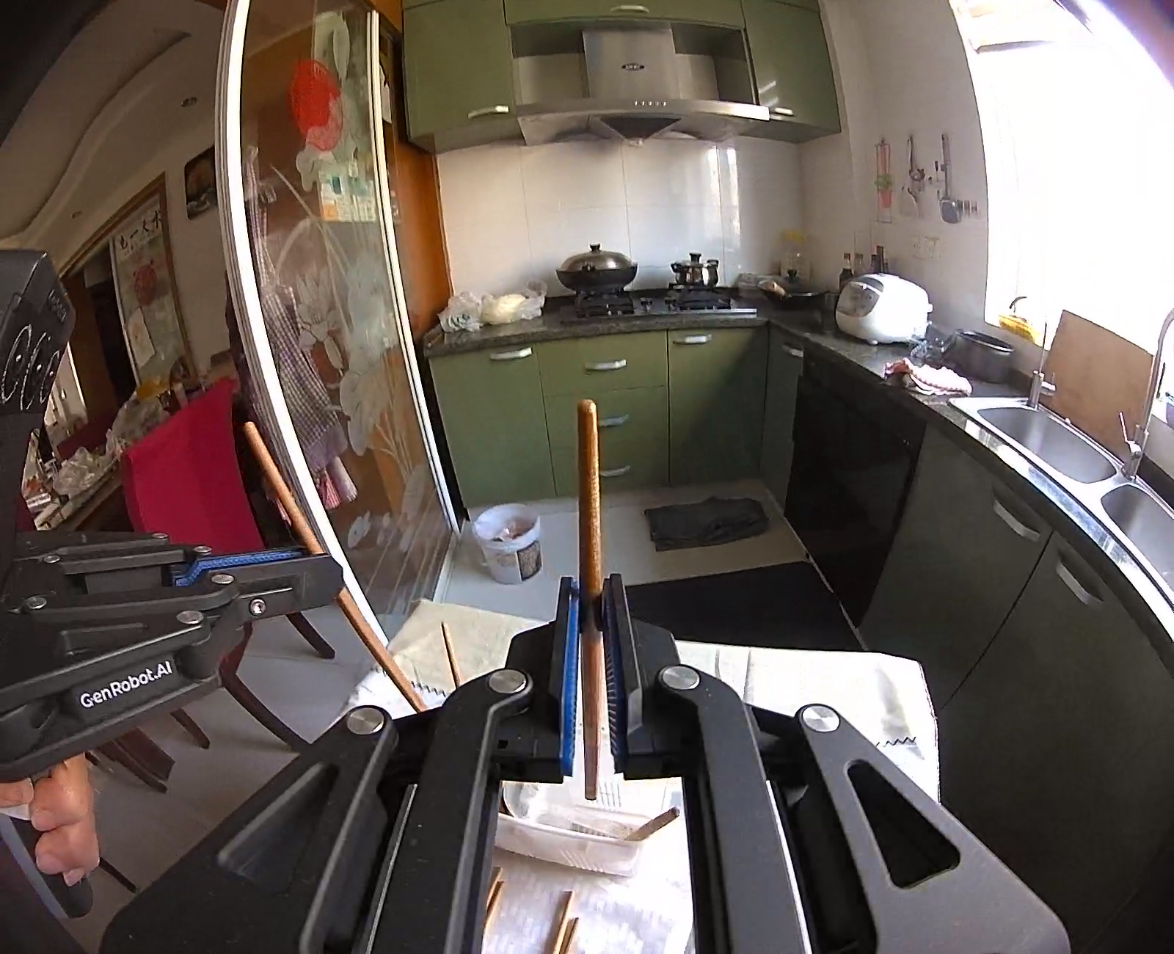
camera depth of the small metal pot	1.67 m
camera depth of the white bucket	1.51 m
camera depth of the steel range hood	1.18 m
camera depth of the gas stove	1.69 m
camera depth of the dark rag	1.78 m
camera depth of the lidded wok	1.59 m
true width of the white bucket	0.21 m
